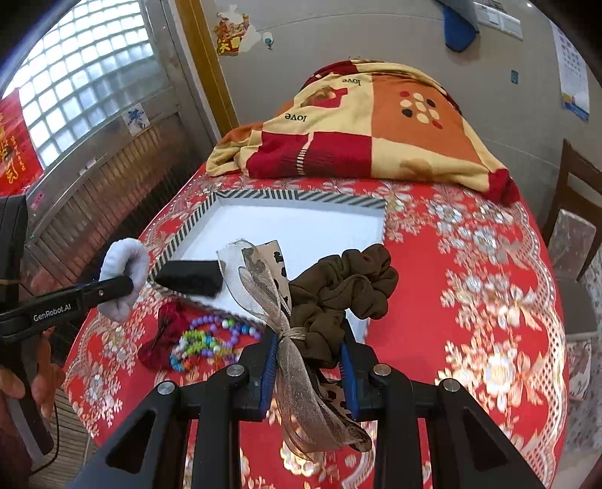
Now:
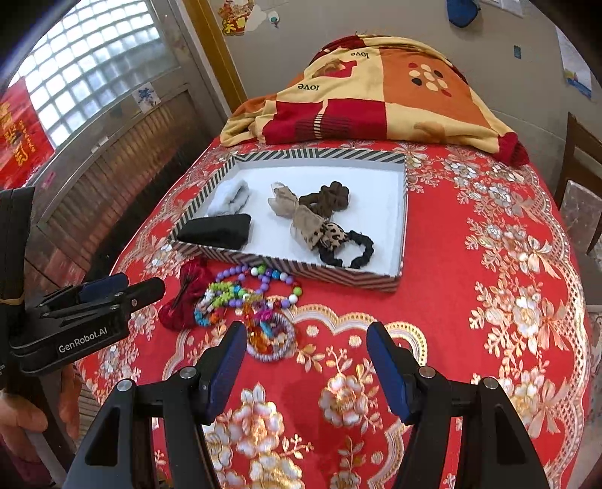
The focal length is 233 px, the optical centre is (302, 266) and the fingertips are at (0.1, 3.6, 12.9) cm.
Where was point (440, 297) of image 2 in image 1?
[406, 359]
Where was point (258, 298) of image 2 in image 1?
[227, 352]
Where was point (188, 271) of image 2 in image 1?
[165, 314]
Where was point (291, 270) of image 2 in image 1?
[259, 327]
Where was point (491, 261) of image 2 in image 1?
[466, 318]
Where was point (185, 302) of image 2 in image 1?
[162, 346]
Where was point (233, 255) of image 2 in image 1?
[206, 307]
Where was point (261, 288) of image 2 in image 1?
[231, 341]
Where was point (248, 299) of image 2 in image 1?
[218, 352]
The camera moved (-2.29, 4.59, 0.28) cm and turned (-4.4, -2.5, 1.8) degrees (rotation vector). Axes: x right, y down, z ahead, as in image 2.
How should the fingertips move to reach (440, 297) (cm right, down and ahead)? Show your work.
Same point in image 1: (406, 359)
Lens distortion: too large to triangulate
Depth by eye ≈ 21.6 cm
Right of the camera ≈ 14.6 cm
Down from the camera ≈ 3.3 cm
Offset = (right, down, depth) - fingertips = (14.6, 3.3, 21.6) - (0.1, 3.6, 12.9) = (14.5, -0.3, 8.7) cm
Would closing now pinch that exact spot? no
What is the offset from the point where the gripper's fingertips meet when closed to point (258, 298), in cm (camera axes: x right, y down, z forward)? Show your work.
Same point in image 1: (227, 352)
Lens distortion: too large to triangulate
Depth by eye ≈ 24.5 cm
Right of the camera ≈ -4.8 cm
Down from the camera ≈ 3.4 cm
Offset = (right, down, depth) - fingertips = (-4.8, 3.4, 24.5) - (0.1, 3.6, 12.9) = (-4.9, -0.2, 11.6) cm
Would closing now pinch that exact spot? no
